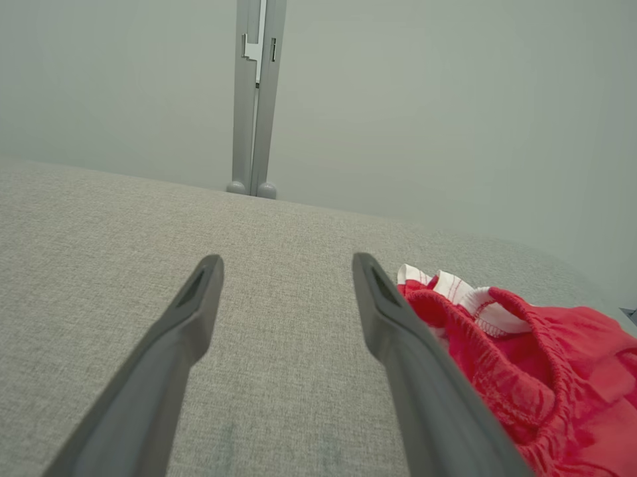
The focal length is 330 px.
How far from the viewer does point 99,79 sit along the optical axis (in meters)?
0.479

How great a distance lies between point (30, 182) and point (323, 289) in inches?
11.14

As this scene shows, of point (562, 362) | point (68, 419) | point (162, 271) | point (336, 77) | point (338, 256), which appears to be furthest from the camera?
point (336, 77)

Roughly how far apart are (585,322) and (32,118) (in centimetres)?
76.2

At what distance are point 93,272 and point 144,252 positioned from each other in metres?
0.035

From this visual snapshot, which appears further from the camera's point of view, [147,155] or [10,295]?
[147,155]

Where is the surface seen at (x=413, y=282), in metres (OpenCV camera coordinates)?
(0.067, 0.031, 0.244)

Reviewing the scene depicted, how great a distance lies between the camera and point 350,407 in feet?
0.535

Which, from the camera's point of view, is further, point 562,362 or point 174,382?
point 562,362

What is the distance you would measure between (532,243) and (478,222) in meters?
0.124

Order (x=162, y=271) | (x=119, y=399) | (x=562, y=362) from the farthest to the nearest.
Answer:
(x=162, y=271)
(x=562, y=362)
(x=119, y=399)

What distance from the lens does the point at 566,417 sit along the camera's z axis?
5.31 inches

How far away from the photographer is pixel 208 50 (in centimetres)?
47.0

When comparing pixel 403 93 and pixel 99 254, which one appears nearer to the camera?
pixel 99 254

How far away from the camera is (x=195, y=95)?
50.5 centimetres

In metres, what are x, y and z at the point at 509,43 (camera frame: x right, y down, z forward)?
(0.267, -0.275, 0.485)

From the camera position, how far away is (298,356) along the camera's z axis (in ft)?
0.585

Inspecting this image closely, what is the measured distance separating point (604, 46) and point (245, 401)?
636 millimetres

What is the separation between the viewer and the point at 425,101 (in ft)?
1.743

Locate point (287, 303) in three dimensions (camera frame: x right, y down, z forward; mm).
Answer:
(-20, 41, 208)

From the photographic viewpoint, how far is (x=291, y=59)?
0.491 metres

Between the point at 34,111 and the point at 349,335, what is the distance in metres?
0.653

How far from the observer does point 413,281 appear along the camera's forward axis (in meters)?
0.244
